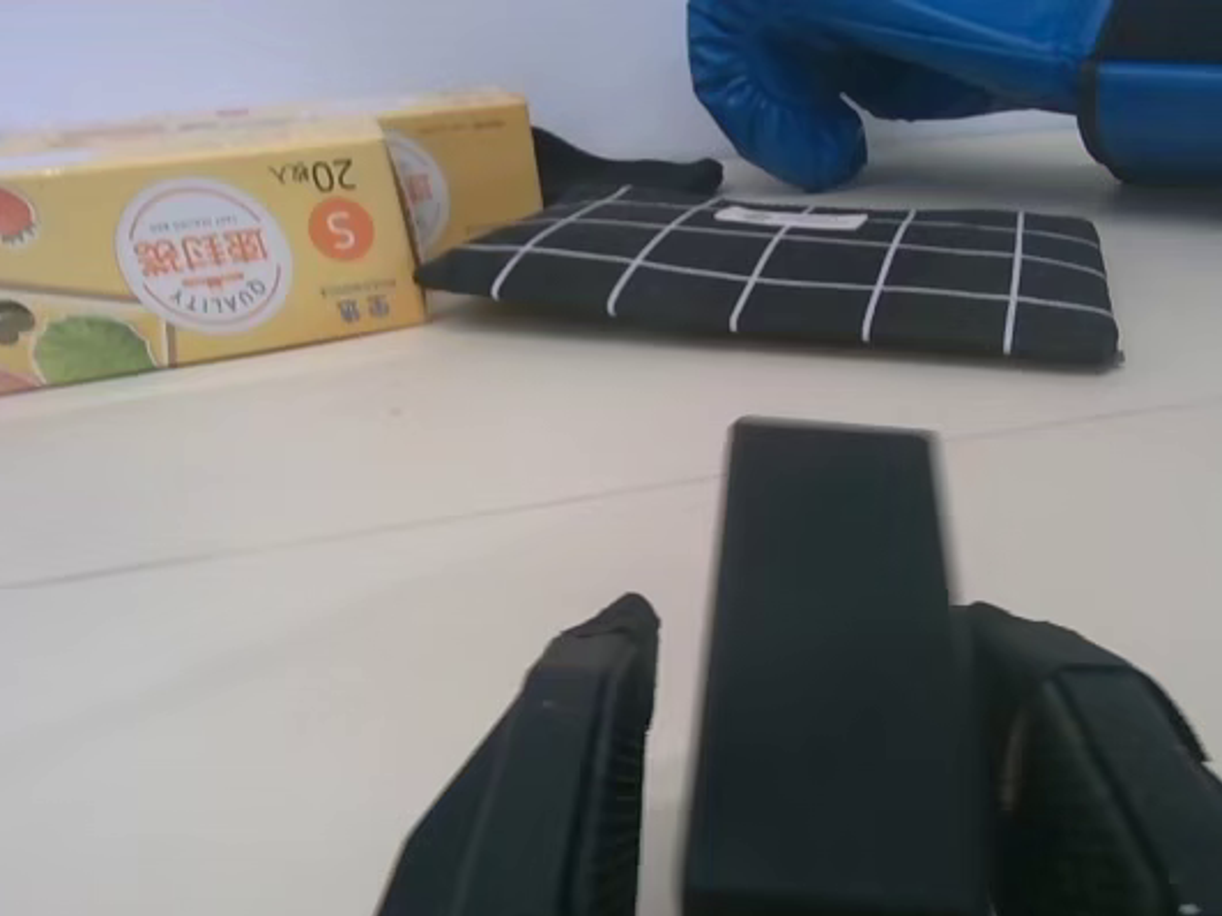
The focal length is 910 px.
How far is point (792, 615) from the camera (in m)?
0.081
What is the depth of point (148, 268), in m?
0.278
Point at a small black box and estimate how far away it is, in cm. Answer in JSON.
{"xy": [831, 873], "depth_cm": 6.7}
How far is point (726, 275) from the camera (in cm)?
28.9
